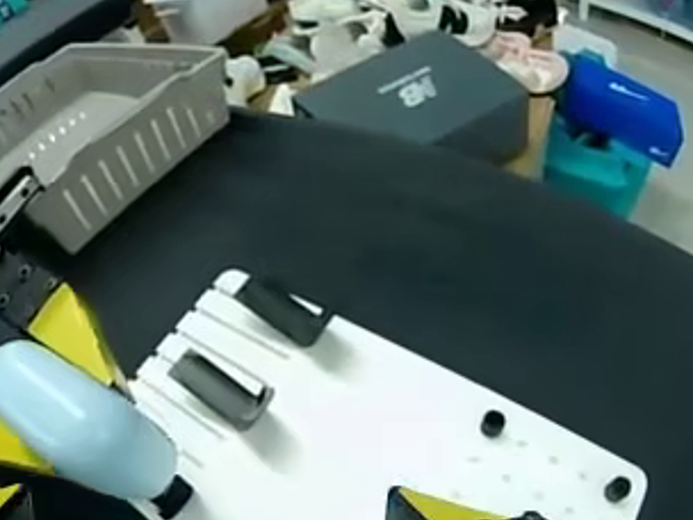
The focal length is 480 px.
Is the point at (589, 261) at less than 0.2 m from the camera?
no
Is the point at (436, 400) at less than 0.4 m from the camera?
yes
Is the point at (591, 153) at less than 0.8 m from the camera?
no
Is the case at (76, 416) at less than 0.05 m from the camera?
no
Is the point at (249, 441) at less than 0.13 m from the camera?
no
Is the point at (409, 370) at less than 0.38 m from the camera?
yes
